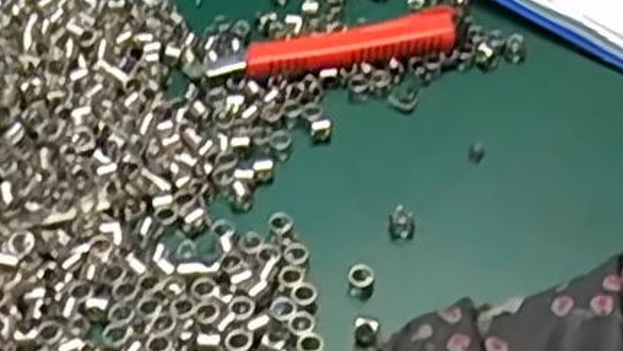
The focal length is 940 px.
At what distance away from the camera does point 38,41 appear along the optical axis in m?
0.45

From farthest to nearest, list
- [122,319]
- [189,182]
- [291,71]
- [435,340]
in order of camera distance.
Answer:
[291,71], [189,182], [122,319], [435,340]

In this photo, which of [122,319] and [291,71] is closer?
[122,319]

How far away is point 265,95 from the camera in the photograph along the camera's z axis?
0.46 meters

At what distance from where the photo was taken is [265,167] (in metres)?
0.42

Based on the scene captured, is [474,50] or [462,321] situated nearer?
[462,321]

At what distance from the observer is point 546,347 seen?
0.882 feet

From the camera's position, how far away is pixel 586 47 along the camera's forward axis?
0.48 meters

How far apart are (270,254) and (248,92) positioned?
0.10 meters

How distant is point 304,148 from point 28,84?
0.424 feet

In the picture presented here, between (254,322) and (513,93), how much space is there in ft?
0.62

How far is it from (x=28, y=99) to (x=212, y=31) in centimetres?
11.6

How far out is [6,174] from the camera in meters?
0.39

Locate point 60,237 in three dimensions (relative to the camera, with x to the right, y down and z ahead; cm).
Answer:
(-10.5, 2.6, 39.2)

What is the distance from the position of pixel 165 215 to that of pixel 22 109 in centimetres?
8.0

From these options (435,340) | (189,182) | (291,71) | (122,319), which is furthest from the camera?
(291,71)

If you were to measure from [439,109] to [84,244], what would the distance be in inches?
7.20

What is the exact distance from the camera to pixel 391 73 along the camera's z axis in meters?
0.47

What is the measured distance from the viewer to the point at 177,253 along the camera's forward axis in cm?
38.9

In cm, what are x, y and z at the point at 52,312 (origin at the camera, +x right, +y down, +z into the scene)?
(-10.2, 5.4, 37.1)

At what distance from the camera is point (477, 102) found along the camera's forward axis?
18.31 inches

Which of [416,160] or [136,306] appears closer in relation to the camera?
[136,306]

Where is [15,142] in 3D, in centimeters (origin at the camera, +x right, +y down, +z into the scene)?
(-12.8, -1.4, 40.5)
